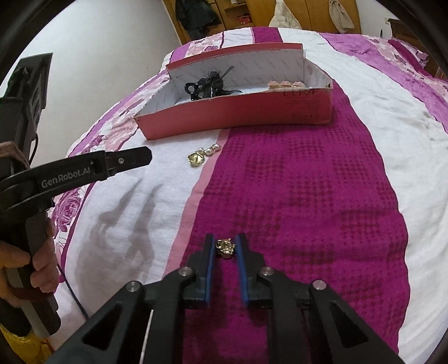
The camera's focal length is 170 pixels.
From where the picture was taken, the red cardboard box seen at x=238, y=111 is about 0.19 meters away.
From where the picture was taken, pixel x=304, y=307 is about 0.06 meters away.
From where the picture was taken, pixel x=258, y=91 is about 0.27 meters away.
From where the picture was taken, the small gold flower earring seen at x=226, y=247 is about 0.11 meters away.
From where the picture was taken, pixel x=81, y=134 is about 1.16 meters away.
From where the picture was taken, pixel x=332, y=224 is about 0.10 meters away.
